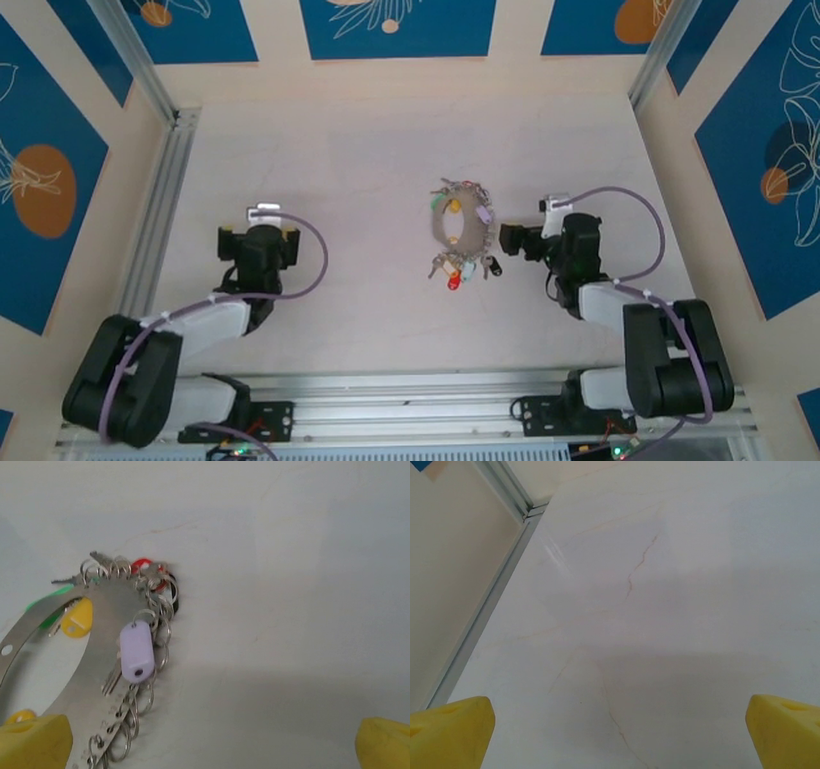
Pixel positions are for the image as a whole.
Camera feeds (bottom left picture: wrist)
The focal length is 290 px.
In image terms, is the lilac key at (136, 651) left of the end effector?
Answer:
Yep
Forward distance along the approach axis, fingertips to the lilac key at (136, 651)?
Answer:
9.1 centimetres
